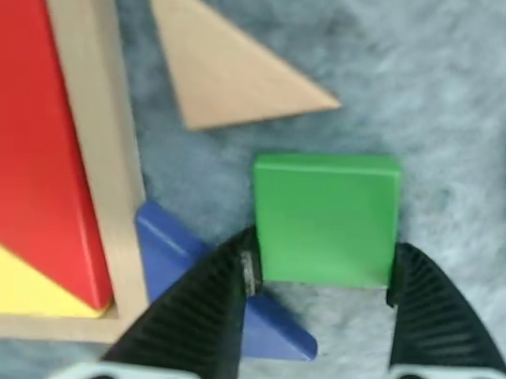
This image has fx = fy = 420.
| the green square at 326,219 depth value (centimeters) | 10.3 |
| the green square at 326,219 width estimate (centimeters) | 3.5 |
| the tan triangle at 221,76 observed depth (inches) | 3.5 |
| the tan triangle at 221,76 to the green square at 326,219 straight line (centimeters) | 4.1 |
